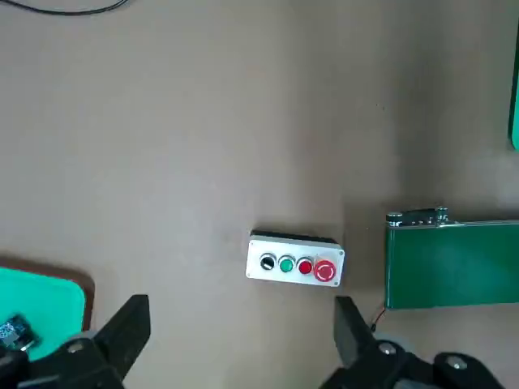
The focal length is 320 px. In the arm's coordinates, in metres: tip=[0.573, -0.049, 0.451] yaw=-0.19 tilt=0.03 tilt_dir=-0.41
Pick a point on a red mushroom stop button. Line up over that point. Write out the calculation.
Red mushroom stop button: pixel (325, 271)
Where the gripper would land: (253, 194)
Error right in the picture ~ 0.123 m
Error up in the picture ~ -0.125 m
Picture right, in the arm's axes = (cos(yaw), sin(yaw)) = (cos(-0.19), sin(-0.19)) = (0.982, -0.189)
Picture up, in the arm's axes = (-sin(yaw), cos(yaw)) = (0.189, 0.982)
Move = error right * picture right + error up * picture up = 0.123 * (0.982, -0.189) + (-0.125) * (0.189, 0.982) = (0.097, -0.146) m
New position = tip + move = (0.573, -0.049) + (0.097, -0.146) = (0.670, -0.195) m
Distance to move = sqrt(0.097**2 + (-0.146)**2) = 0.175 m
Already lined up (within 0.02 m)? 0.175 >= 0.02, so no
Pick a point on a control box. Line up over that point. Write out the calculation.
Control box: pixel (280, 257)
Where the gripper would land: (253, 194)
Error right in the picture ~ 0.046 m
Error up in the picture ~ -0.105 m
Picture right, in the arm's axes = (cos(yaw), sin(yaw)) = (cos(-0.19), sin(-0.19)) = (0.982, -0.189)
Picture up, in the arm's axes = (-sin(yaw), cos(yaw)) = (0.189, 0.982)
Move = error right * picture right + error up * picture up = 0.046 * (0.982, -0.189) + (-0.105) * (0.189, 0.982) = (0.025, -0.112) m
New position = tip + move = (0.573, -0.049) + (0.025, -0.112) = (0.598, -0.161) m
Distance to move = sqrt(0.025**2 + (-0.112)**2) = 0.115 m
Already lined up (within 0.02 m)? 0.115 >= 0.02, so no
